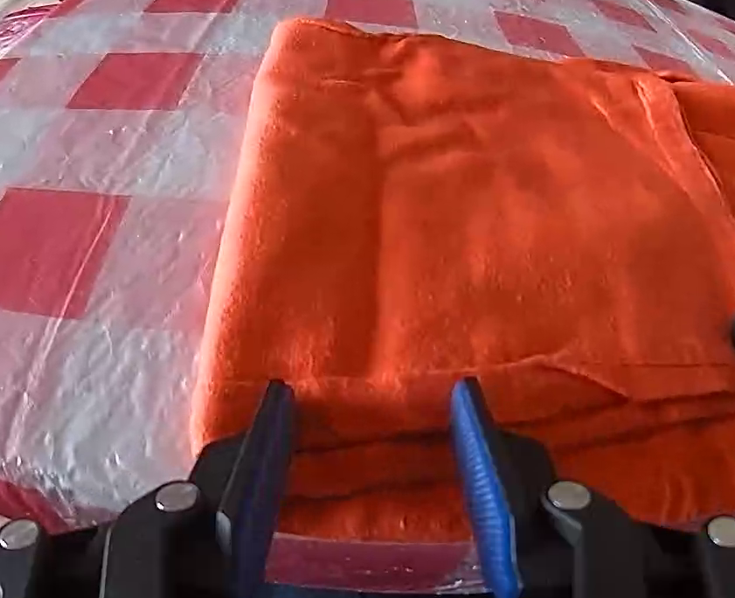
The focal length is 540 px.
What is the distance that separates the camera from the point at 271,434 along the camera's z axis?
0.10 m

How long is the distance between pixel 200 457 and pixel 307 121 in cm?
14.3

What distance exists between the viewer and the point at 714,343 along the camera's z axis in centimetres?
15.9

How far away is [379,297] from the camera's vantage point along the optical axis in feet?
0.52

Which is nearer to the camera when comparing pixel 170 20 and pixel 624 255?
pixel 624 255

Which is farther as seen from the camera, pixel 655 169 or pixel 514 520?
pixel 655 169

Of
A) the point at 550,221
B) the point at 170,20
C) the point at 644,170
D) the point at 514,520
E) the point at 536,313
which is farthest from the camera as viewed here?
the point at 170,20

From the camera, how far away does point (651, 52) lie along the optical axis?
353 mm

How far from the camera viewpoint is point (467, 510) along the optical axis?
5.10 inches

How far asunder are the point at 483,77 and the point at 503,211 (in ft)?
0.28

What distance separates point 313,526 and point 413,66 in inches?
7.64

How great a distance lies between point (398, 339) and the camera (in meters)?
0.15

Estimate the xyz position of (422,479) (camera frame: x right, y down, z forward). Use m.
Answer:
(0.014, 0.046, 0.132)

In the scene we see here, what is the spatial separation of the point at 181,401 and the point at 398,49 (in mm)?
182

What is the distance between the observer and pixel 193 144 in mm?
208

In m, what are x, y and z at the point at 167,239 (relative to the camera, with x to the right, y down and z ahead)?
(-0.068, -0.019, 0.175)

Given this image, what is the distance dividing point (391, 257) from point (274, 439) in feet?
0.27

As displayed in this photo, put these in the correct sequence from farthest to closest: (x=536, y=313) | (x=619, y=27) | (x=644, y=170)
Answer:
(x=619, y=27)
(x=644, y=170)
(x=536, y=313)

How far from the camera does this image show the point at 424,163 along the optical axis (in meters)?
0.20

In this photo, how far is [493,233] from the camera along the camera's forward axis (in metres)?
0.18

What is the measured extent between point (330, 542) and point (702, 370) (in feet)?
0.41

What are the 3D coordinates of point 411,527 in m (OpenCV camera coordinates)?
(0.011, 0.057, 0.126)

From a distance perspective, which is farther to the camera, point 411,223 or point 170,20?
point 170,20
